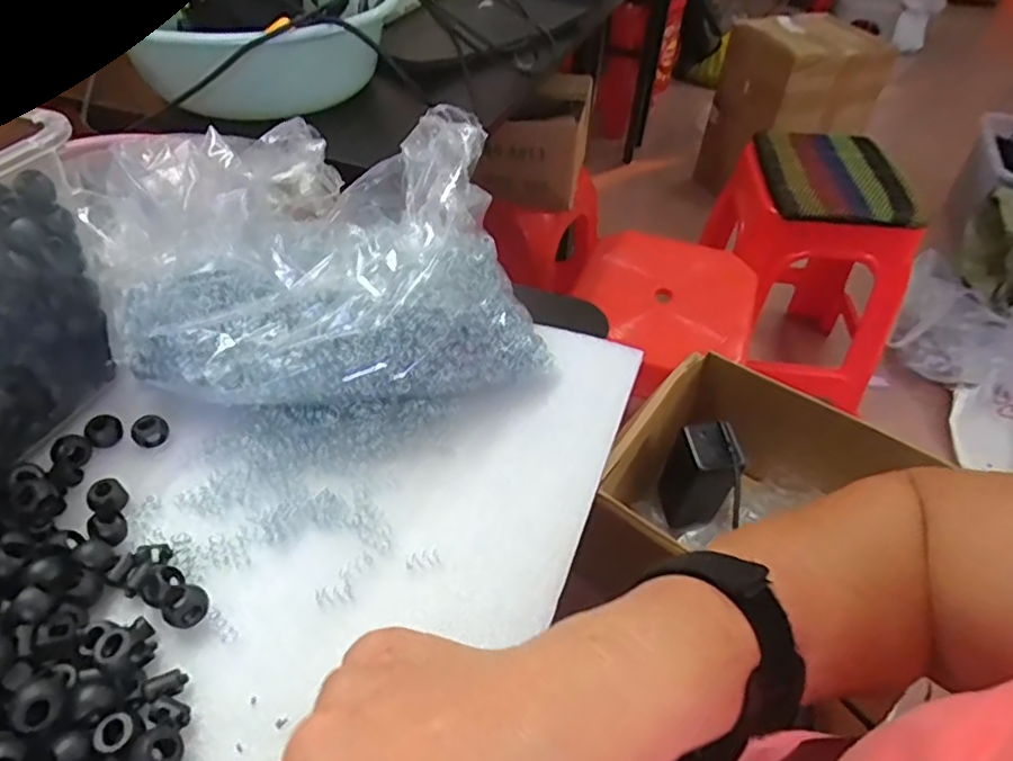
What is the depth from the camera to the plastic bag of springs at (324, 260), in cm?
36.7
